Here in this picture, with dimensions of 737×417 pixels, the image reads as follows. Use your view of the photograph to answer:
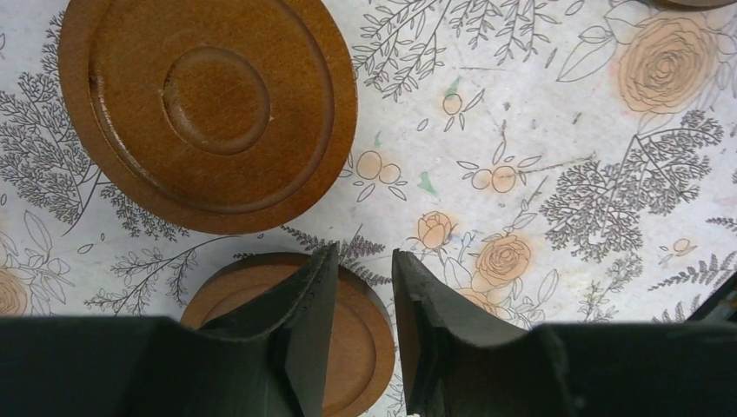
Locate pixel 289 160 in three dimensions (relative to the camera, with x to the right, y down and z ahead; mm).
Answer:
(-33, -21, 152)

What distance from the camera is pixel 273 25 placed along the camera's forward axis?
0.133m

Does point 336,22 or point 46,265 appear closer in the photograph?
point 336,22

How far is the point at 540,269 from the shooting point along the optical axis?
0.615ft

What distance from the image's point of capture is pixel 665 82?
0.154 meters

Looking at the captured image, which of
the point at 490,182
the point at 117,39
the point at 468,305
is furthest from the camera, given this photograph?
the point at 490,182

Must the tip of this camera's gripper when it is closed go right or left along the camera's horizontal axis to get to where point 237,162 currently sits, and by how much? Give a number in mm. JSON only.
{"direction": "left", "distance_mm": 52}

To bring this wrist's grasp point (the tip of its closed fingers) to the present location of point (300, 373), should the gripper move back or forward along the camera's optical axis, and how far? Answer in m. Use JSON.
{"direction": "back", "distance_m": 0.078}

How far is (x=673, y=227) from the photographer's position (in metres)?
0.181

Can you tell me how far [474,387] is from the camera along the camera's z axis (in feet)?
0.169

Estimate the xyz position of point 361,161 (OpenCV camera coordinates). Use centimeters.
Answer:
(-0.4, -2.2, 16.2)

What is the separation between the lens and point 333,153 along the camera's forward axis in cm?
14.9

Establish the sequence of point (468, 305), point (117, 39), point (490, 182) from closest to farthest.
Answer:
point (468, 305) → point (117, 39) → point (490, 182)

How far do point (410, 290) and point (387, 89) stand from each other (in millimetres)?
88

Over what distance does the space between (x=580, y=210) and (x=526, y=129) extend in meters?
0.050

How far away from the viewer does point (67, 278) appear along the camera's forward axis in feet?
0.588

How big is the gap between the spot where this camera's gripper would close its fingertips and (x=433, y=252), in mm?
45

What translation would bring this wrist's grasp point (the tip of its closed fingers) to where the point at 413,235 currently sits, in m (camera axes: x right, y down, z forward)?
(0.022, -0.008, 0.028)

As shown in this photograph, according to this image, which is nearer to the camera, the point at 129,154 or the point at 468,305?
the point at 468,305

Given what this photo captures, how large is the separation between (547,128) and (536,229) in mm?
49

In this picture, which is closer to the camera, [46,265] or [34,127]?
[34,127]

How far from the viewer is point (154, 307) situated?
18.7cm

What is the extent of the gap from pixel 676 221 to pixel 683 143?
4.0cm

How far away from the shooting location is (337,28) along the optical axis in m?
0.132

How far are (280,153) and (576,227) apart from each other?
142 mm

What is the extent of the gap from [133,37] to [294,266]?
0.107 meters

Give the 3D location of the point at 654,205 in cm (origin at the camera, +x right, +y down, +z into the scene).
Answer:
(13.5, -0.3, 17.6)
